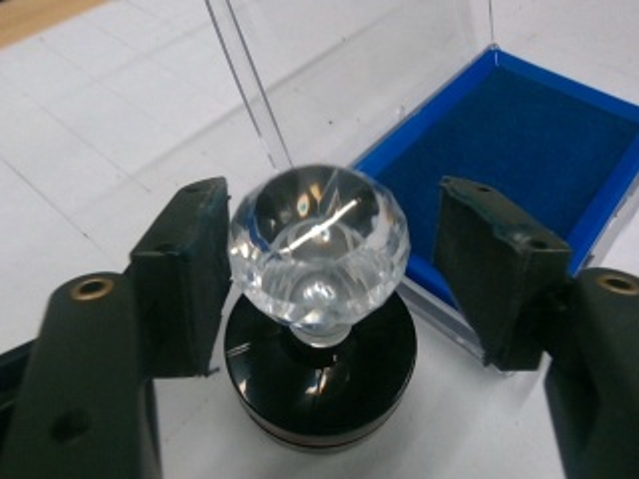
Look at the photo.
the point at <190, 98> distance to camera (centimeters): 21.3
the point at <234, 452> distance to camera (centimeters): 12.0
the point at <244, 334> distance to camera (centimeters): 11.6
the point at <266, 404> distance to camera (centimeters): 10.7
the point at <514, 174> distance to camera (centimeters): 16.4
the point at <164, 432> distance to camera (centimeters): 12.3
